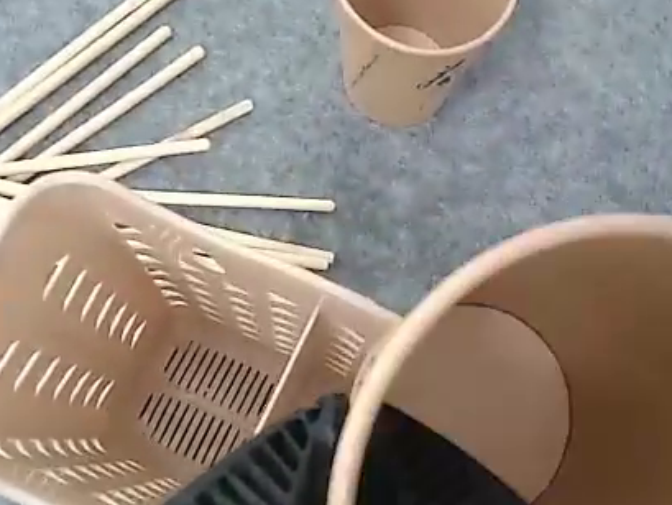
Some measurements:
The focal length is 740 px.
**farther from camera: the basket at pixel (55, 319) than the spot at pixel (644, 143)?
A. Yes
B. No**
B

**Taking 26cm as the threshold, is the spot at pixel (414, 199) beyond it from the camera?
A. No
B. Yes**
B

